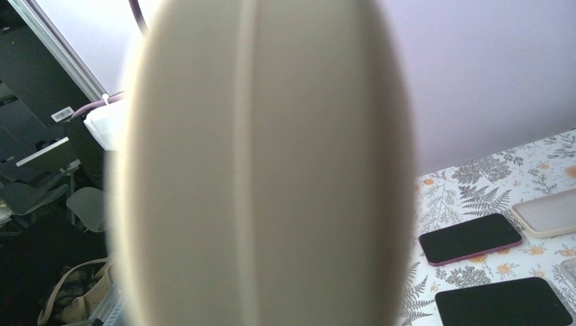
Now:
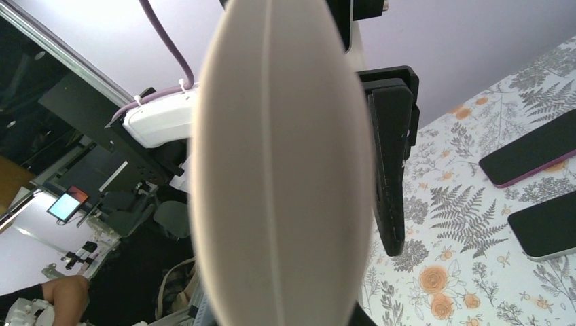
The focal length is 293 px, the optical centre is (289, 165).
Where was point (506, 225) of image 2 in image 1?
[432, 301]
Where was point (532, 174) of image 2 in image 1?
[459, 260]
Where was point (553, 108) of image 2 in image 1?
[482, 206]
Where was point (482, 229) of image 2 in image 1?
[413, 300]
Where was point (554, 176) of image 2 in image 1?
[475, 267]
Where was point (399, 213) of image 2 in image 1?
moved
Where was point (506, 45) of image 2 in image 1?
[455, 141]
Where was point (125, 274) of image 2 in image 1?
[12, 264]
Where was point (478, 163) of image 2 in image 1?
[418, 238]
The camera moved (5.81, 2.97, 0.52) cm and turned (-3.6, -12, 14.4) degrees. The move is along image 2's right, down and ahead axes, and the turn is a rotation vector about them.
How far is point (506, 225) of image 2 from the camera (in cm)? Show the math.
Same point in image 1: (432, 301)
Lens distortion: small
Without the rotation = (432, 301) rotated by (3.6, 12, -14.4) degrees = (545, 245)
Disparity in x = 545 - 506 = 39 px
Pixels from centre = 545 - 289 = 256 px
Depth = (focal length × move right - pixels from centre × move ahead) / disparity = (293 × 5.81 - 256 × 0.52) / 39 = (1702.33 - 133.12) / 39 = 1569.21 / 39 = 40.2 cm
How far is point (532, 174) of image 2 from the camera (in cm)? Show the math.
Same point in image 1: (459, 260)
Lens distortion: small
Without the rotation = (459, 260) rotated by (3.6, 12, -14.4) degrees = (570, 194)
Disparity in x = 570 - 532 = 38 px
Pixels from centre = 570 - 289 = 281 px
Depth = (focal length × move right - pixels from centre × move ahead) / disparity = (293 × 5.81 - 281 × 0.52) / 38 = (1702.33 - 146.12) / 38 = 1556.21 / 38 = 41.0 cm
